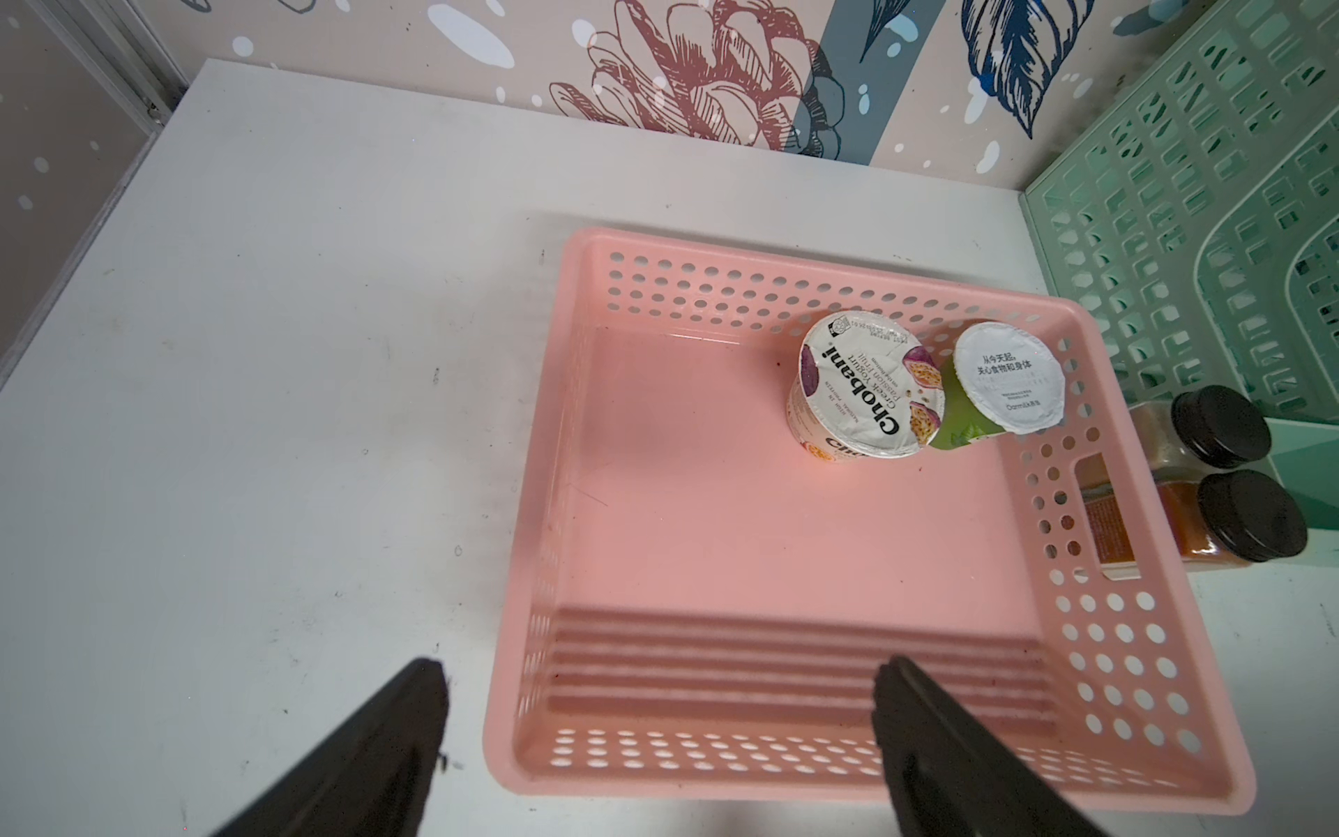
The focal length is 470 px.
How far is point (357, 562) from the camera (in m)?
0.27
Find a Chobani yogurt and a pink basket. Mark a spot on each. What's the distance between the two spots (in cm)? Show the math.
Chobani yogurt: at (867, 393), depth ~ 28.7 cm
Pink basket: at (727, 570), depth ~ 29.2 cm
Offset in the image plane ~ 13.3 cm
Depth offset = 29.2 - 28.7 = 0.5 cm
Total distance = sqrt(offset in the image plane**2 + depth offset**2) = sqrt(13.3**2 + 0.5**2) = 13.3 cm
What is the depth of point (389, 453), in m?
0.29
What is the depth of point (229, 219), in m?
0.34
